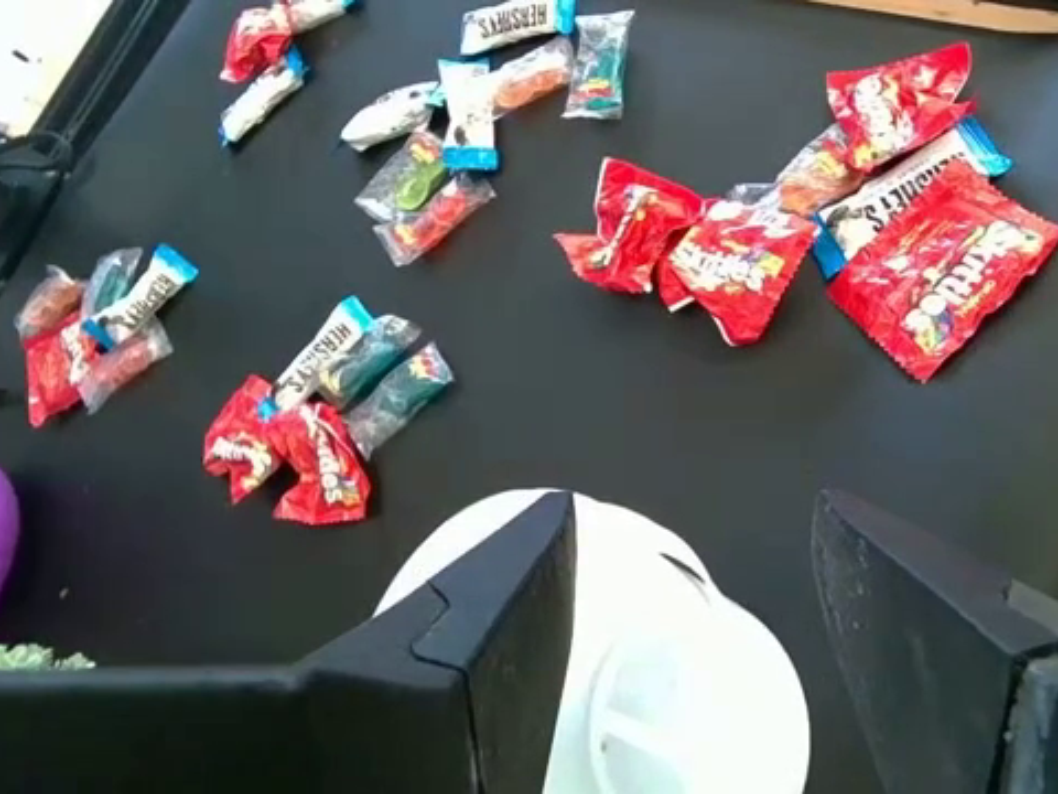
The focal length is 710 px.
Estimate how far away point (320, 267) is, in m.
0.48
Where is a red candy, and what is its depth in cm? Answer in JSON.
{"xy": [944, 265], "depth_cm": 30.9}
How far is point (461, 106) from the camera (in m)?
0.45
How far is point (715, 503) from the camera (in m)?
0.34
